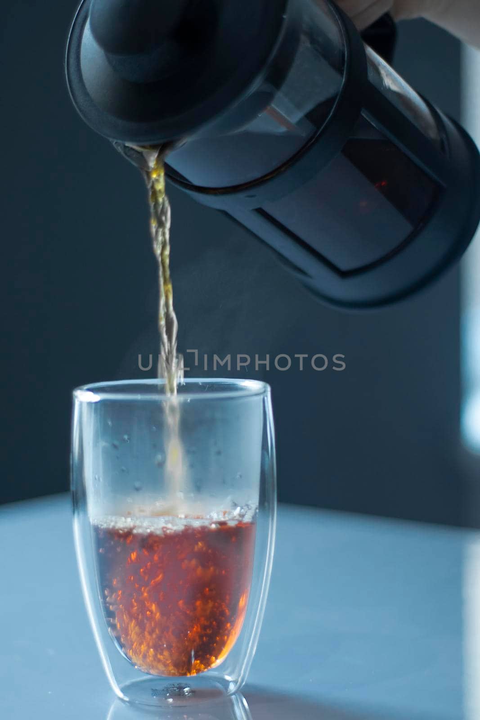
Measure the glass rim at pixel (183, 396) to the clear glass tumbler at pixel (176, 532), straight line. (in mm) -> Around 57 mm.
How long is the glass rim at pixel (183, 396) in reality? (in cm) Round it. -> I'd put the glass rim at pixel (183, 396) at 9 cm.
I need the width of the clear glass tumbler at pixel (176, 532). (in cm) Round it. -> Best guess: 8 cm.
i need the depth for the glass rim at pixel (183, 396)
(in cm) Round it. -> Maybe 53 cm.
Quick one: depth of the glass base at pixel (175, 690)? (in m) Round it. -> 0.55 m.
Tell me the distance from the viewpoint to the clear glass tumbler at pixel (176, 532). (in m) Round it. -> Depth: 0.54 m.
